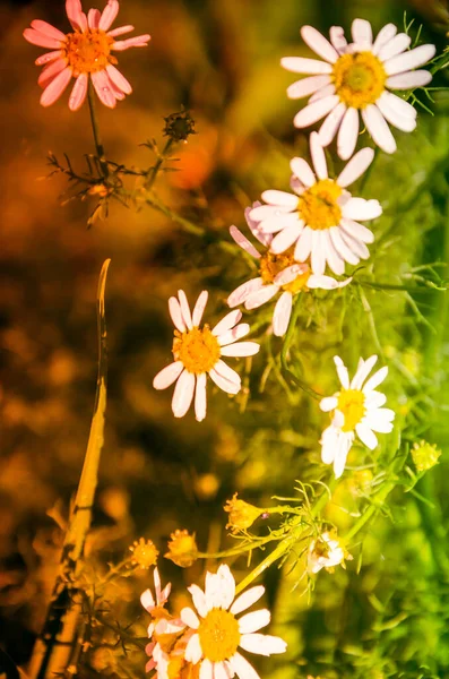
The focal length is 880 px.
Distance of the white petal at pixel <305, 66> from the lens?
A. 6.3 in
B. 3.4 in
A
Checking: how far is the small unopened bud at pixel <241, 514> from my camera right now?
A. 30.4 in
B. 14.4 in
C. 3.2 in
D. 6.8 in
D
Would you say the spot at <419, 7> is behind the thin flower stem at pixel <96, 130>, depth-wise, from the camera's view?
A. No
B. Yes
B
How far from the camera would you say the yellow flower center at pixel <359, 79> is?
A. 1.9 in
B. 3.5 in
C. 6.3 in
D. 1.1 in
C
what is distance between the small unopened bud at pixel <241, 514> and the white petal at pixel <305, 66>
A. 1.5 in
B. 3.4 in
B
